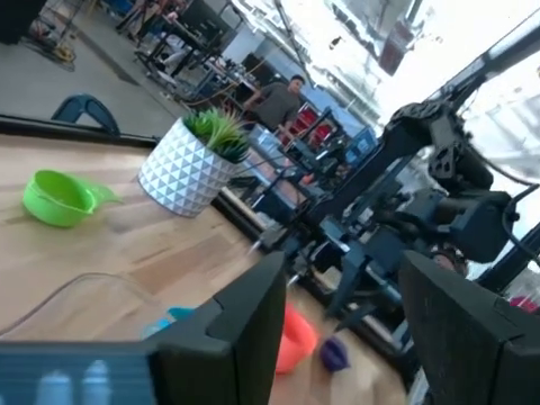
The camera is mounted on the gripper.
is the white pot near x=185, y=174 less than 6 inches across
(Y/N)
Y

Moving the green cup near x=65, y=192 horizontally to reach the white pot near x=185, y=174: right or left?
Right

